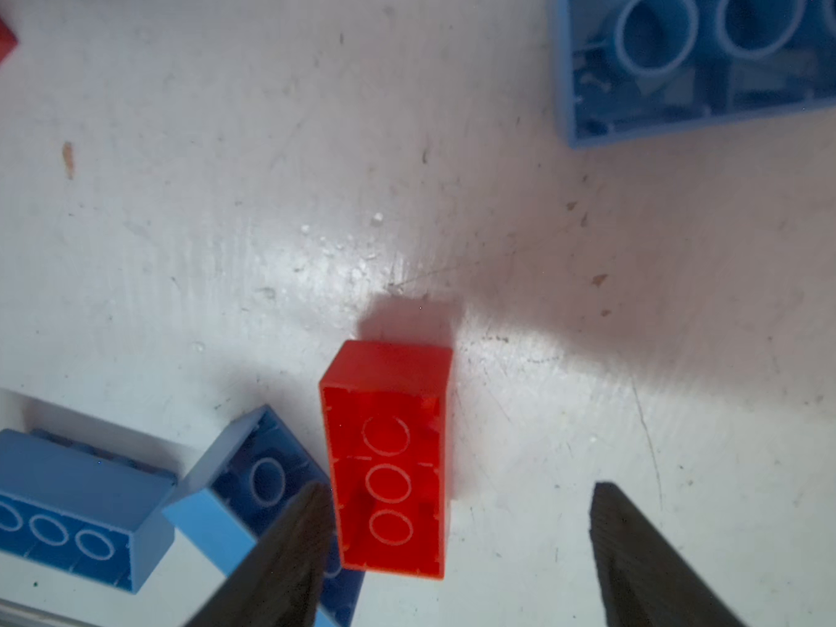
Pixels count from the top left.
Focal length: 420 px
How far forward along the approach axis does the upside-down red brick @ (x=389, y=458) sit relative to the gripper's fingertips? 0.7 inches
how far ahead along the gripper direction is the blue brick @ (x=244, y=497) 0.7 inches
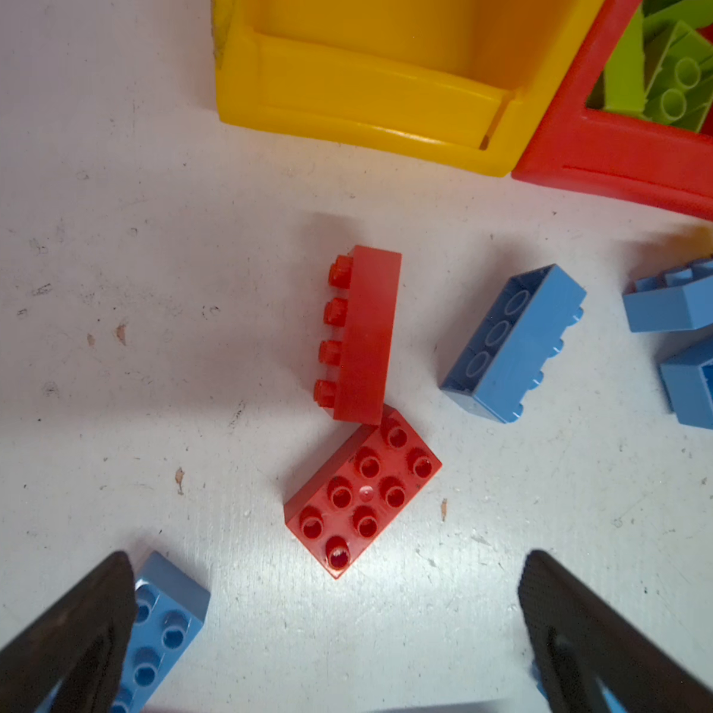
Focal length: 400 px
How far forward along the approach axis does the studs-up red brick @ (x=362, y=491) sit relative to the gripper's fingertips? 2.5 inches
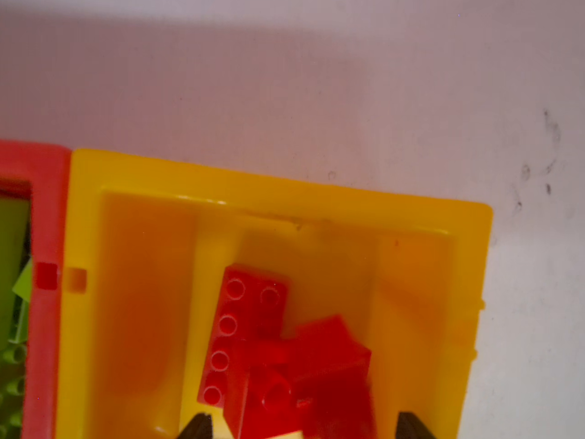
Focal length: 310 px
How far forward along the approach axis does the blurred red brick @ (x=346, y=438) sit relative to the gripper's fingertips? 0.3 inches
